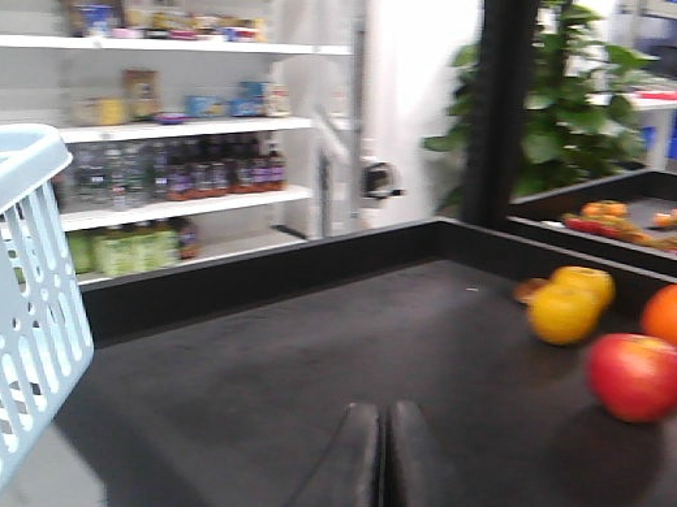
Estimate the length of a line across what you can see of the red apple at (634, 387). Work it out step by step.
Real span ≈ 9.0 cm
Opposite edges: (627, 420), (646, 336)
Span in the image = √((646 - 627)² + (420 - 336)²) = 86 px
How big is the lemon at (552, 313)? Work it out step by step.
Real span ≈ 9.1 cm
Opposite edges: (528, 309), (597, 321)
Span in the image = √((597 - 528)² + (321 - 309)²) = 70 px
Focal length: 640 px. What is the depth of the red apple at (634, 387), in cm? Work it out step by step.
Depth = focal length · real span / span in the image = 640 · 9.0 / 86 = 67.0 cm
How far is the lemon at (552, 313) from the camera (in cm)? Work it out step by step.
Depth = focal length · real span / span in the image = 640 · 9.1 / 70 = 83.2 cm
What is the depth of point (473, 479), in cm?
57.6
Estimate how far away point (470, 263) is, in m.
1.139
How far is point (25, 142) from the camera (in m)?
0.383
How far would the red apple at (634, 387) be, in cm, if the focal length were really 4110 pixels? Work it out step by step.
Depth = focal length · real span / span in the image = 4110 · 9.0 / 86 = 430.1 cm
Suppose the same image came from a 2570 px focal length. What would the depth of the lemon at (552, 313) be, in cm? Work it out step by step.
Depth = focal length · real span / span in the image = 2570 · 9.1 / 70 = 334.1 cm
